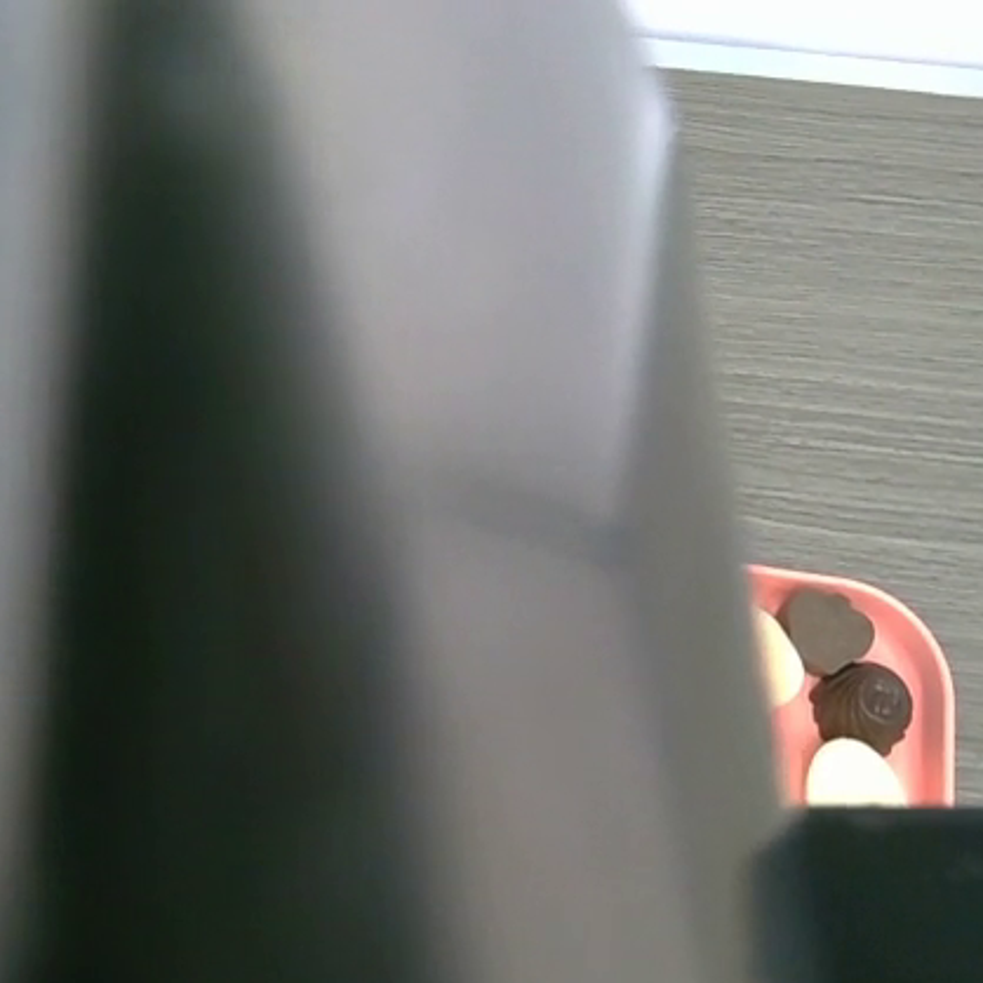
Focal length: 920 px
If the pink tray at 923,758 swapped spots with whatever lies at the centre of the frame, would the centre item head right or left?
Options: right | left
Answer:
right
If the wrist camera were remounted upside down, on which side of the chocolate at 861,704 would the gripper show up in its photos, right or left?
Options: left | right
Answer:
right
